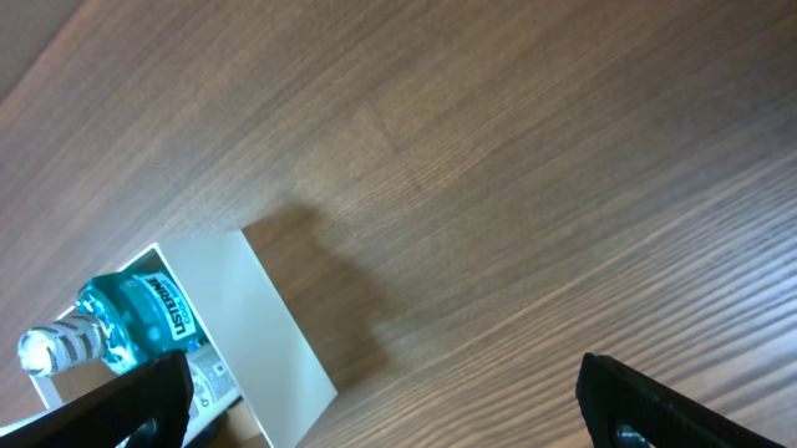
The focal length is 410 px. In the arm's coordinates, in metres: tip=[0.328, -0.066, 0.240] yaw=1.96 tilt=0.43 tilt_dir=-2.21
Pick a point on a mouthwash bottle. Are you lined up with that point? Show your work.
Mouthwash bottle: pixel (133, 322)
Spot straight below the gripper: (466, 247)
Gap right in the picture ~ -0.211 m
Gap up in the picture ~ -0.045 m
Picture right, in the arm's axes = (cos(yaw), sin(yaw)) = (cos(1.96), sin(1.96)) = (-0.379, 0.925)
Picture up, in the arm's axes = (-sin(yaw), cos(yaw)) = (-0.925, -0.379)
Move = gap right * picture right + gap up * picture up = -0.211 * (-0.379, 0.925) + (-0.045) * (-0.925, -0.379) = (0.122, -0.178) m
Goal = tip + move = (0.328, -0.066) + (0.122, -0.178) = (0.450, -0.244) m
Length of the move = sqrt(0.122**2 + (-0.178)**2) = 0.216 m
Lined up (within 0.02 m)? 0.216 >= 0.02, so no
